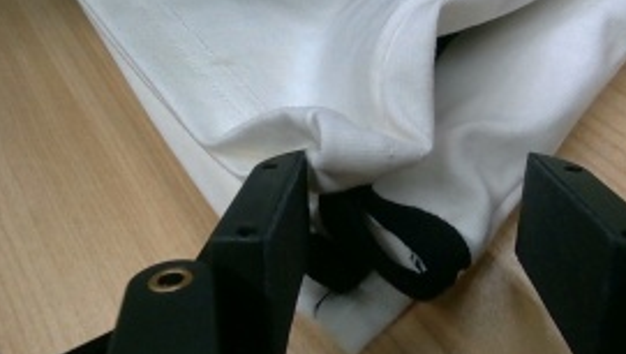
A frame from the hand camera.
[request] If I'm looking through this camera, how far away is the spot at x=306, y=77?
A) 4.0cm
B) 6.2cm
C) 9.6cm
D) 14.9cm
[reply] D
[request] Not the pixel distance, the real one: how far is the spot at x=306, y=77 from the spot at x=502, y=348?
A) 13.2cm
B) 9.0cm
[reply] B
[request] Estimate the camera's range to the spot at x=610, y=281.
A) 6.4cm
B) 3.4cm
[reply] A
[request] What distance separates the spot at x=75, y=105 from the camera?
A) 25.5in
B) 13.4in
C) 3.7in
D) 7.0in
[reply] D
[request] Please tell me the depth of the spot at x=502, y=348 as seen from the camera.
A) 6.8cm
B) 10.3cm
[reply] B
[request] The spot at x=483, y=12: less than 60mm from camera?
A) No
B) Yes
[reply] A
